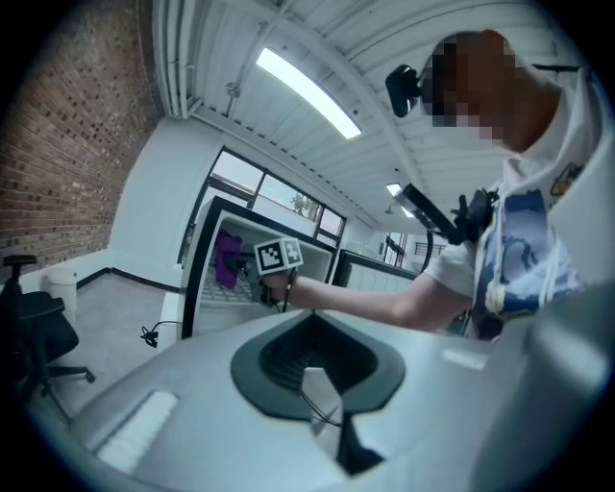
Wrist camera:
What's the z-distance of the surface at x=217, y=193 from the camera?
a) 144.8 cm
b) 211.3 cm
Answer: b
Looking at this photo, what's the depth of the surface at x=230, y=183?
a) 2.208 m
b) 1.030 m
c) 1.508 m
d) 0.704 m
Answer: a
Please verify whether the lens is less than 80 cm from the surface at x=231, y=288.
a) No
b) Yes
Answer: b
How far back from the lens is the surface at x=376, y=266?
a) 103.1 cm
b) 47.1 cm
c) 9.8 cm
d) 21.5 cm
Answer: b
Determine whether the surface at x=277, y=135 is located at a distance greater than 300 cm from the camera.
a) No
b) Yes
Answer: a
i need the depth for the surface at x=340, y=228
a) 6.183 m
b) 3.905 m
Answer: b
